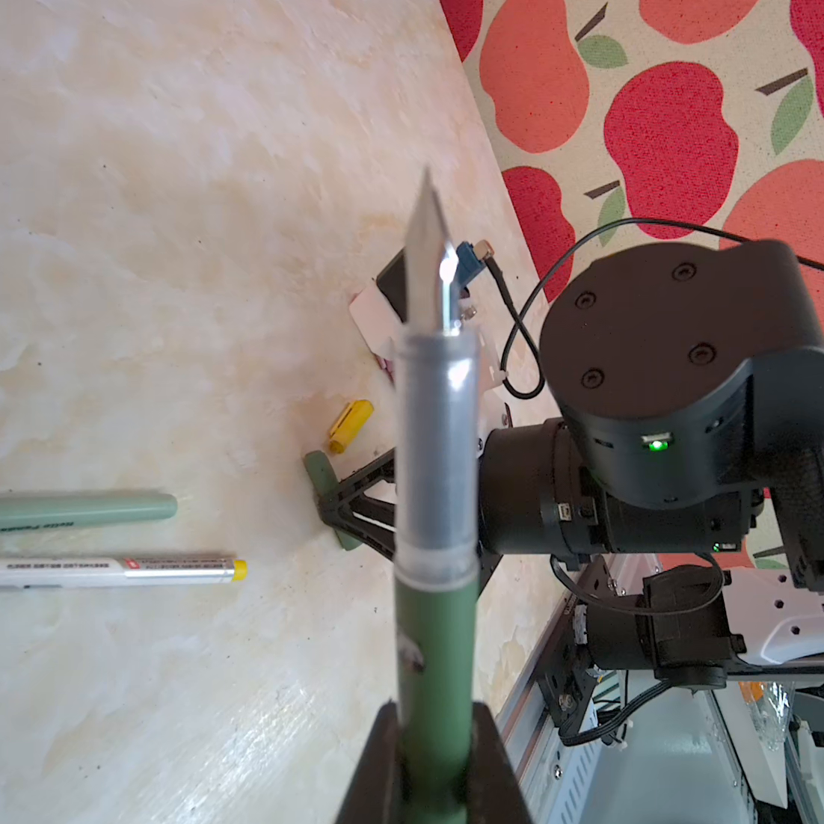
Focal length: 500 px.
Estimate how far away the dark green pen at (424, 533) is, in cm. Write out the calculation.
Real size ≈ 1.1 cm
Edge pixels: (395, 533), (477, 533)
Size in the image = 477 − 395 = 82 px
Depth = focal length × real size ÷ size in the image = 500 × 1.1 ÷ 82 = 6.7 cm
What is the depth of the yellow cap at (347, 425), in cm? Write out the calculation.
Real size ≈ 4.1 cm
Edge pixels: (329, 452), (365, 400)
Size in the image = √((365 − 329)² + (452 − 400)²) = 63 px
Depth = focal length × real size ÷ size in the image = 500 × 4.1 ÷ 63 = 32.5 cm
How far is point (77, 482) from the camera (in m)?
0.20
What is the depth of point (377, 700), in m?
0.29
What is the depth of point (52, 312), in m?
0.21
